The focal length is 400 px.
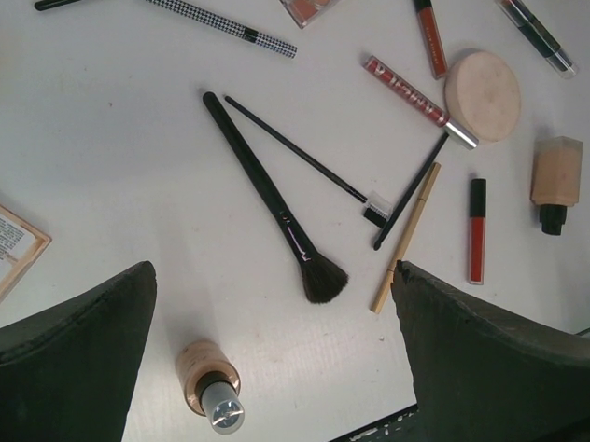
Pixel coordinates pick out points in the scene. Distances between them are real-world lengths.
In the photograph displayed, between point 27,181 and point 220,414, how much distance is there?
0.644 feet

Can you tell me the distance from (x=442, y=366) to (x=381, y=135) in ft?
0.945

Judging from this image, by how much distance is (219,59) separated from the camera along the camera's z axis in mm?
311

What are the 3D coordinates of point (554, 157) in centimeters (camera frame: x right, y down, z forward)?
(26.5, -6.5, 41.9)

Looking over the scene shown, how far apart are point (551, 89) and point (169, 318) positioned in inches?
18.25

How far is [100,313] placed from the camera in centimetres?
10.0

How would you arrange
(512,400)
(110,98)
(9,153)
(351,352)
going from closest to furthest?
(512,400) → (9,153) → (110,98) → (351,352)

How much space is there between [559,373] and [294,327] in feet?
0.914

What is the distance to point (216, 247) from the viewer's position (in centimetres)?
30.7

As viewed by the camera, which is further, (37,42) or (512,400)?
(37,42)

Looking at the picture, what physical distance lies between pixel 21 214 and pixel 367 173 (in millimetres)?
269

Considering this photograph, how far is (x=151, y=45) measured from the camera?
29.2 centimetres

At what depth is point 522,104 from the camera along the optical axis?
435 millimetres

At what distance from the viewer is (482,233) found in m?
0.396

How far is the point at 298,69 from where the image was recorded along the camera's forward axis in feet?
1.105

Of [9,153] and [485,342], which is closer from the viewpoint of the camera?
[485,342]

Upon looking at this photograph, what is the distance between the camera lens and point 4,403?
6.5 centimetres

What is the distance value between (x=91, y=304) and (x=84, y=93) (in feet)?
0.749

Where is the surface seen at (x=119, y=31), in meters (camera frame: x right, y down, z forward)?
(-0.127, -0.138, 0.284)

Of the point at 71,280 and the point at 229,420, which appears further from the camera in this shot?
the point at 71,280

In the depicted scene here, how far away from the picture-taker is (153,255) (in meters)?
0.289

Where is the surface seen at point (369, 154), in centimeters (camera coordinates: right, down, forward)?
(6.6, -6.0, 36.1)

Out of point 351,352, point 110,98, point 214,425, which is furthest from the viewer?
point 351,352
